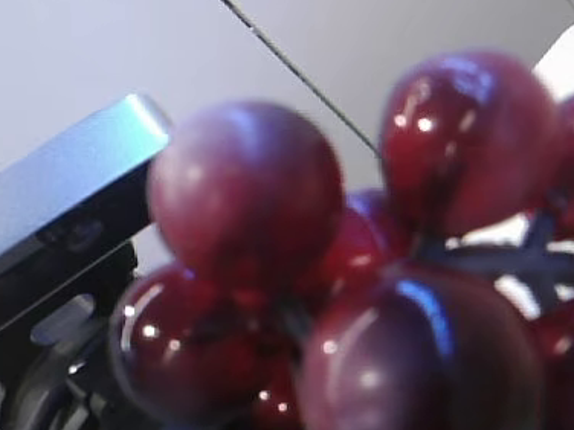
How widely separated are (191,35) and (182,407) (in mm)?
1216

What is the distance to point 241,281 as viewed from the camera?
0.274ft

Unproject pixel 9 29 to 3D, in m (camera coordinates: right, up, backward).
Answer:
(-0.419, 0.281, -1.173)

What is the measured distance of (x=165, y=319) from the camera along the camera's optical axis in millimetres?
86

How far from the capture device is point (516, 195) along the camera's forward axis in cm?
8.8

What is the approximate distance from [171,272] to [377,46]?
130.8 centimetres

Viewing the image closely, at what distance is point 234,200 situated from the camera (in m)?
0.079

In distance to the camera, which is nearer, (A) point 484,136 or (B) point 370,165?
(A) point 484,136

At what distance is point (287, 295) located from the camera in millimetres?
87

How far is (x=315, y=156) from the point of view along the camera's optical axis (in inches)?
3.32

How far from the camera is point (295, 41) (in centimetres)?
130.4

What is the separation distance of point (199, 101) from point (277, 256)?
123.2 centimetres

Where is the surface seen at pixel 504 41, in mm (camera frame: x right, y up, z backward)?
(414, 330, -1419)

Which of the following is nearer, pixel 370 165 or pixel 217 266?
pixel 217 266

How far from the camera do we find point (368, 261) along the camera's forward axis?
0.089 metres

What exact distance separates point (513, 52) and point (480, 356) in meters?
1.460

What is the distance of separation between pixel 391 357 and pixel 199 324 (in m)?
0.026

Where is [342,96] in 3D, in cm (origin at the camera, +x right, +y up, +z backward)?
(10.1, 21.4, -135.6)

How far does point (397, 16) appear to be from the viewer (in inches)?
52.90
